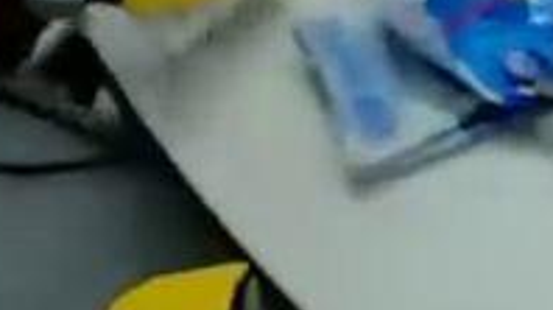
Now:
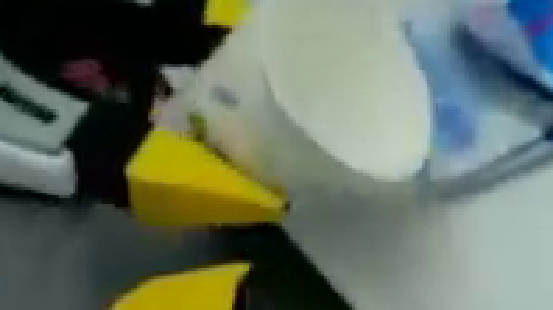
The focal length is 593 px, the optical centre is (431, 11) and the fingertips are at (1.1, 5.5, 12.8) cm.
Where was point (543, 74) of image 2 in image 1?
[459, 68]
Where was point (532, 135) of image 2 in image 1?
[447, 125]
